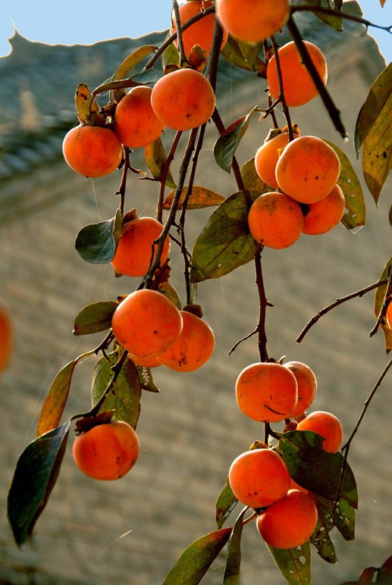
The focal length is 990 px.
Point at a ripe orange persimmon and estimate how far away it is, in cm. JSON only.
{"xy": [146, 323], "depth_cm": 83.6}
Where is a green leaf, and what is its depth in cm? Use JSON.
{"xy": [34, 481], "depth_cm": 81.9}
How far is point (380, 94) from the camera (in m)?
1.061
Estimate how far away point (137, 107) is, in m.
1.005
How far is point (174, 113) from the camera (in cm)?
92.3
